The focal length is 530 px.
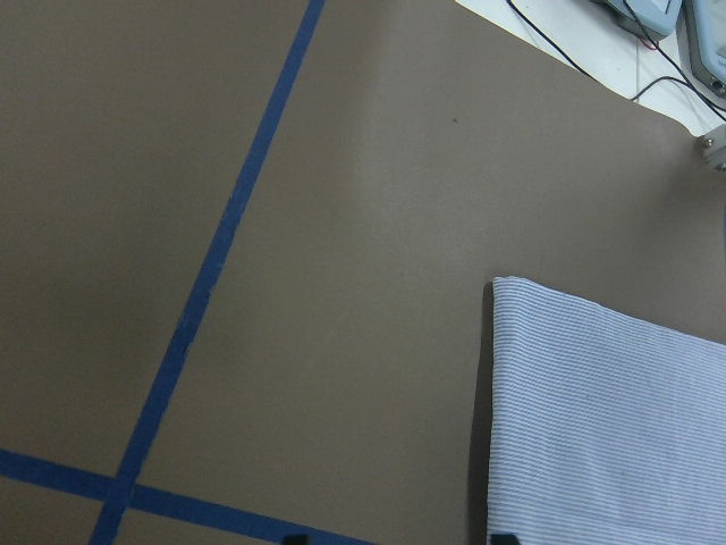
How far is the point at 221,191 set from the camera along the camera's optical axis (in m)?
0.29

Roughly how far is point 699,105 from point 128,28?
0.73 metres

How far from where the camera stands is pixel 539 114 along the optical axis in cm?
41.8

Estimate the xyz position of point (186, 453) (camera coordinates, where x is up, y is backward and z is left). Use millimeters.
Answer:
(-82, -243, 81)

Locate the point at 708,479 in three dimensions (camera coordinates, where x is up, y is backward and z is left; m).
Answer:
(-0.136, -0.349, -0.230)

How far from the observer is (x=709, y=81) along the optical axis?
0.73 metres

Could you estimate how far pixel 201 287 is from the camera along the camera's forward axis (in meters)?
0.27

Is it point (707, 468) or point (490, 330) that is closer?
point (490, 330)

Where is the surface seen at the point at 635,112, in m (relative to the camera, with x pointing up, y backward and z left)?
(0.144, -0.468, -0.242)

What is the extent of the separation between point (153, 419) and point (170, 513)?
4.2 centimetres

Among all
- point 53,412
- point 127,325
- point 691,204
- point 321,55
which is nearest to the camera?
point 53,412

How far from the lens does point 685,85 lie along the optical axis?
71.7 cm

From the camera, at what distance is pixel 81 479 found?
0.22 m

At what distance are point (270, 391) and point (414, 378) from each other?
0.08 meters

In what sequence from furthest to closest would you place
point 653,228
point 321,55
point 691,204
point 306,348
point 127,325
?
point 691,204 > point 653,228 > point 321,55 > point 306,348 > point 127,325

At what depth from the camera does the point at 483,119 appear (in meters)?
0.39

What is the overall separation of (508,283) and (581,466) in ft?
0.39

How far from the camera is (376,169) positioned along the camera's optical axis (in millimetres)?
339

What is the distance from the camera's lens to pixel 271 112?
0.32 meters

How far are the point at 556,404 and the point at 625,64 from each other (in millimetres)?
543

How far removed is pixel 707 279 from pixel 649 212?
72 mm

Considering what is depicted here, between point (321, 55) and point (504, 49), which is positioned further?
point (504, 49)
